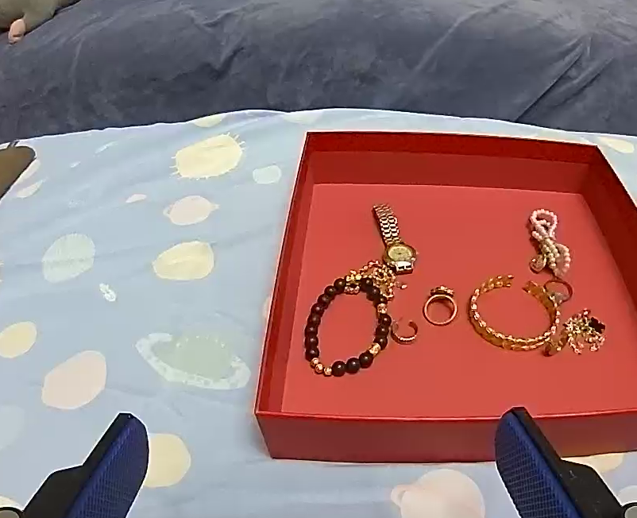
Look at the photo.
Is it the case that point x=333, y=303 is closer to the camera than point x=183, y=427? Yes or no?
no

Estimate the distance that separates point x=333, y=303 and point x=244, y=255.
7.8 centimetres

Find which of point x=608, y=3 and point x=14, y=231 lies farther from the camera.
point x=608, y=3

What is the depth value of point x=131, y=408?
25.8 centimetres

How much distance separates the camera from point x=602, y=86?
80.1 centimetres

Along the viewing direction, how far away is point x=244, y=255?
34.8 centimetres

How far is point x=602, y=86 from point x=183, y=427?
93.7 centimetres

